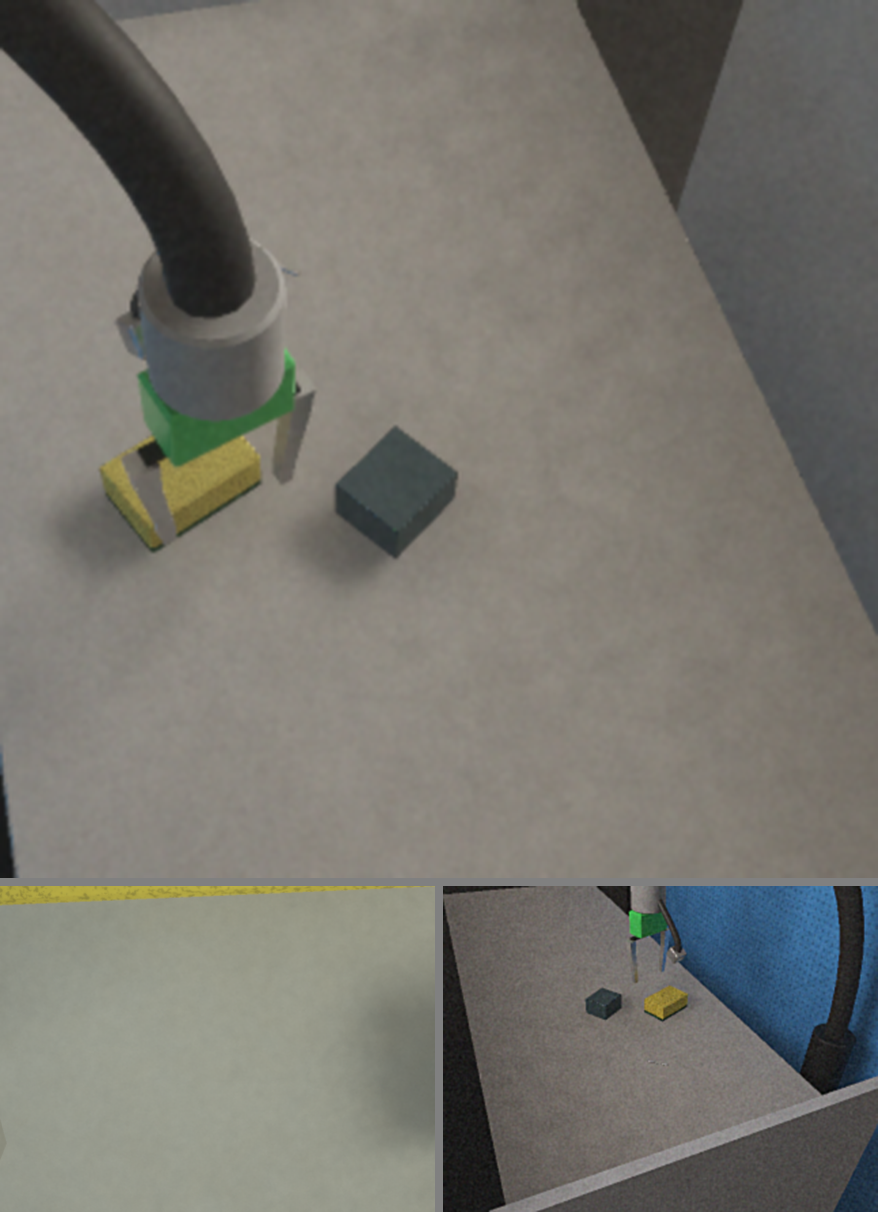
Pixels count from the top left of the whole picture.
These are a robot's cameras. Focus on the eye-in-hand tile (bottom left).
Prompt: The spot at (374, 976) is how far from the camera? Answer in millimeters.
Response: about 160 millimeters

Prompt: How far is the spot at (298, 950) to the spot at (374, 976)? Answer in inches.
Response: about 0.8 inches

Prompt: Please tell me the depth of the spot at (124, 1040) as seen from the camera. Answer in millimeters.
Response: about 176 millimeters

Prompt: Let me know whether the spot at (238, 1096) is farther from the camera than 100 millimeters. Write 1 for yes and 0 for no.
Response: 1

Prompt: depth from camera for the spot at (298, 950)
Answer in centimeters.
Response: about 15.6 centimeters

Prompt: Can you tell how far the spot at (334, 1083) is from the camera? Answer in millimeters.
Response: about 182 millimeters

